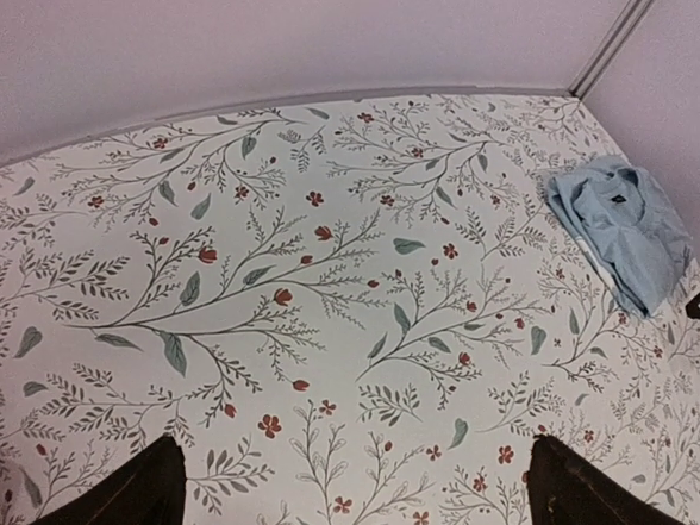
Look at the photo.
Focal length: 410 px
**Question:** How far does the spot at (611, 175) lie from the point of view of this shot? (in mm)
**Answer:** 510

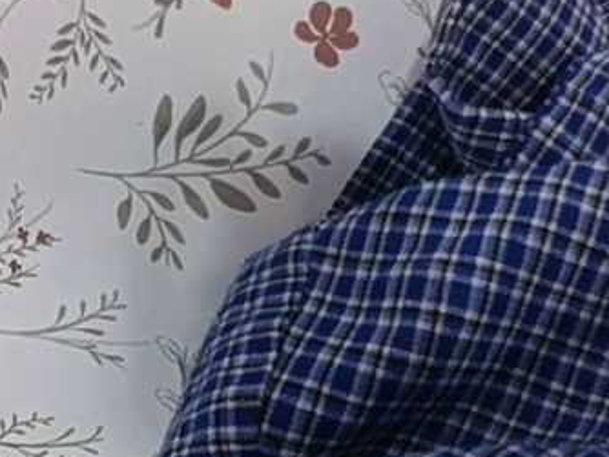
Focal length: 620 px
**Question:** How far does the spot at (536, 261) lie from the point of view of this shot? (in mm)
**Answer:** 110

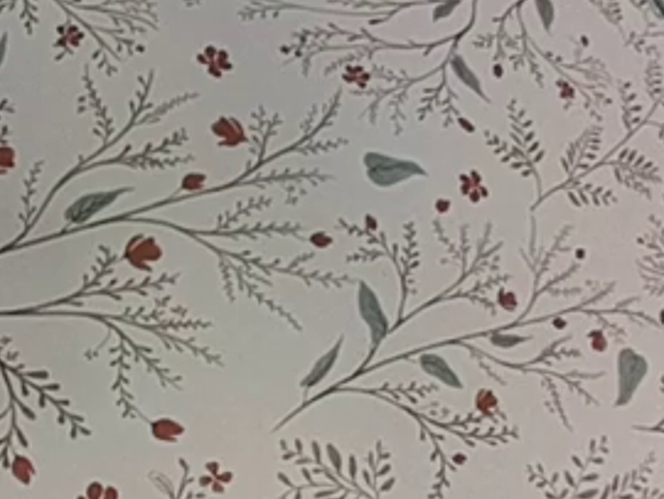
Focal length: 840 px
**Question:** How far does the spot at (611, 133) lie from the point of view of this shot? (in mm)
**Answer:** 476

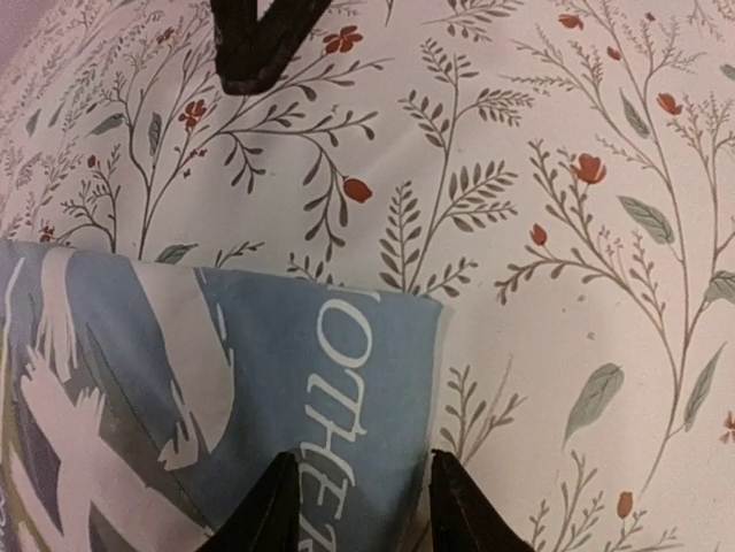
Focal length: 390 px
**Question:** How far does the spot at (347, 361) lie from the point of view of this shot? (in mm)
**Answer:** 94

